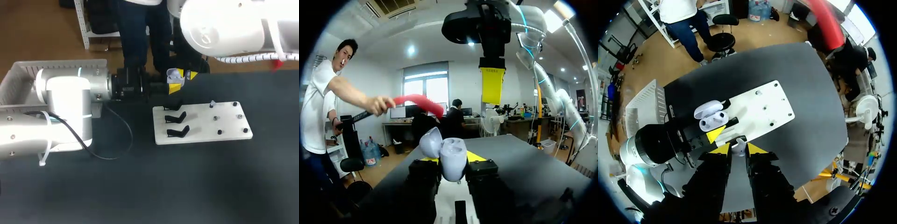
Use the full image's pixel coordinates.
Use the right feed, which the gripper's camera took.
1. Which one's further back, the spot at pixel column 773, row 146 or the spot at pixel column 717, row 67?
The spot at pixel column 717, row 67.
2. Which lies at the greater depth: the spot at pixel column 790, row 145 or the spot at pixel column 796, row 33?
The spot at pixel column 796, row 33.
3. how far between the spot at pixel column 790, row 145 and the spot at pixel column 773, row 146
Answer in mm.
68 mm.
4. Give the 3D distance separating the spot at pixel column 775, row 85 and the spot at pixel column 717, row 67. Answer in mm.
241 mm.
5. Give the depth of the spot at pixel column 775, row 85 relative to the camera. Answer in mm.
346 mm.
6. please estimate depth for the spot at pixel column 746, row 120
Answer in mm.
330 mm.
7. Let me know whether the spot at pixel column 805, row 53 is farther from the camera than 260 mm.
Yes.
